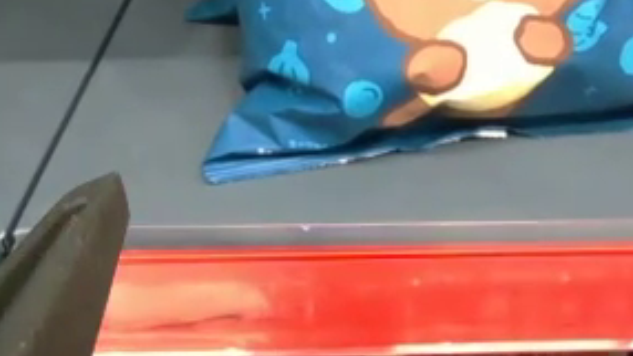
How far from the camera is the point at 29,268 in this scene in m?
0.10

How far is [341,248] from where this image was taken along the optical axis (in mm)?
255

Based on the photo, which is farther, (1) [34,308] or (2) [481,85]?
(2) [481,85]

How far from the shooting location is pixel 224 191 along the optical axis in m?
0.27

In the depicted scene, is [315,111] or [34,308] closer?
[34,308]

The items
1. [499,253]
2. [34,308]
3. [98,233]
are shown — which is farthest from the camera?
[499,253]

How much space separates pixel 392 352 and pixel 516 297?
50 millimetres

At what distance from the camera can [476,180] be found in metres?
0.27

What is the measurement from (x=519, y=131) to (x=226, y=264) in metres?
0.13

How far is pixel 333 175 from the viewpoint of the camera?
0.28m

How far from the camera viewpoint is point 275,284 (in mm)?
256

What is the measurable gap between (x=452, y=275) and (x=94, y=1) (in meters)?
0.28

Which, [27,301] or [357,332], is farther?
[357,332]

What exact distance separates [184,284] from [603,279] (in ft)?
0.49

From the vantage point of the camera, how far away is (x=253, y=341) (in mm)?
265

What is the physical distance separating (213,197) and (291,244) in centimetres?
3.5

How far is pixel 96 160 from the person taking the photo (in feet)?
0.96

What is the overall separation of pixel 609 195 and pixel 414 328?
8.7 centimetres

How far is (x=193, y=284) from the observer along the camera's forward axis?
0.842 ft

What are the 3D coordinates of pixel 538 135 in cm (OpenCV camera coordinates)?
(9.2, -1.7, 29.4)

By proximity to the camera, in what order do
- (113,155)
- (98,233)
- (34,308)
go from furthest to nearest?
(113,155) → (98,233) → (34,308)

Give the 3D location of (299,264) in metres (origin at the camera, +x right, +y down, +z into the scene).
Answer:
(-0.005, 0.030, 0.253)

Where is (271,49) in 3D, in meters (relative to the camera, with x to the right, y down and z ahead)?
(-0.016, -0.047, 0.270)
